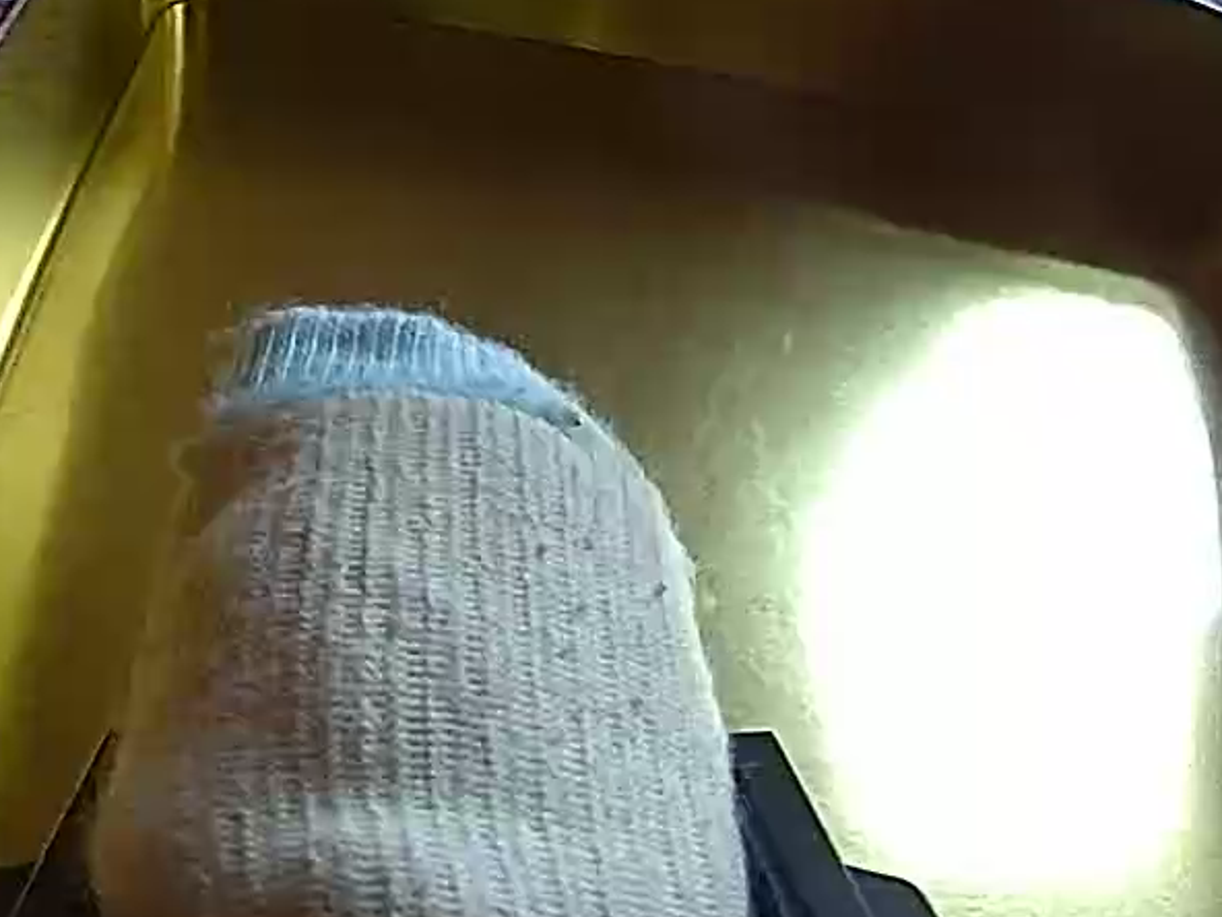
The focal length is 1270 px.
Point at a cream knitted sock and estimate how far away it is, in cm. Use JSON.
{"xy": [424, 903], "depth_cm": 7.7}
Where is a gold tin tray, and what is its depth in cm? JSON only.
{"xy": [1123, 492], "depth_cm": 21.7}
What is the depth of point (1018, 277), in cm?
24.7
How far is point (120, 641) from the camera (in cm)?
17.0
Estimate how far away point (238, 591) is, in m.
0.095
